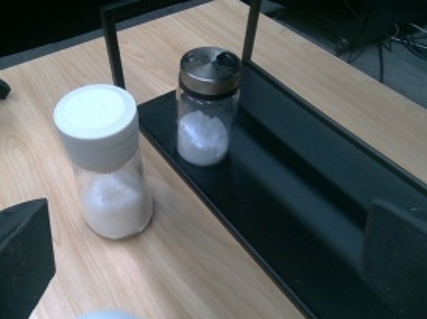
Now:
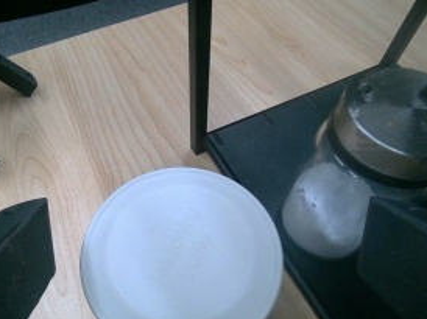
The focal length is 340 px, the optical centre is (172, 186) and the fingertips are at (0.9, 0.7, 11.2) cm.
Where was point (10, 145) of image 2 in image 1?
out of view
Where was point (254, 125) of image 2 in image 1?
[161, 101]
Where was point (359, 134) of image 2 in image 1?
[190, 74]
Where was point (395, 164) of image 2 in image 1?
[207, 86]
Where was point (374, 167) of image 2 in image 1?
[201, 91]
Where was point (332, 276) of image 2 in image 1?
[211, 175]
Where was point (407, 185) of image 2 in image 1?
[220, 98]
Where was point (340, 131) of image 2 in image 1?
[183, 80]
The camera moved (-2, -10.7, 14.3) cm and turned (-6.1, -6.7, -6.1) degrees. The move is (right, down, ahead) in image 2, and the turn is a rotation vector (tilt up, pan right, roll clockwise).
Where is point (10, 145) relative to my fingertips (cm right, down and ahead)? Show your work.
In image 1: out of view, so can't triangulate
Estimated depth ≈ 31.6 cm
Right of the camera ≈ -15.2 cm
Down from the camera ≈ -3.9 cm
From the fingertips = (right, down, depth) - fingertips = (-15.2, -3.9, 31.6) - (0.9, 0.7, 11.2) = (-16.1, -4.6, 20.4) cm
Is that point where the fingertips would close? no
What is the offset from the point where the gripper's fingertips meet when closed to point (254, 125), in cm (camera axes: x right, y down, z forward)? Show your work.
In image 1: (161, 101)
Lens distortion: small
Without the rotation = (161, 101) rotated by (6.1, 6.7, 6.1) degrees = (213, 62)
Disparity in y = 62 - 125 = -63 px
Pixels from centre = 62 - 186 = -124 px
Depth = (focal length × move down - pixels from centre × move ahead) / disparity = (340 × (-10.7) - (-124) × 14.3) / (-63) = (-3638 - (-1773.2)) / (-63) = -1864.8 / (-63) = 29.6 cm
Right of the camera = (x - centre x) × depth / focal length = (254 - 172) × 29.6 / 340 = 7.1 cm
Down from the camera = (y - centre y) × depth / focal length = (125 - 186) × 29.6 / 340 = -5.3 cm
From the fingertips = (right, down, depth) - fingertips = (7.1, -5.3, 29.6) - (0.9, 0.7, 11.2) = (6.2, -6.0, 18.4) cm
Is that point where the fingertips would close? no
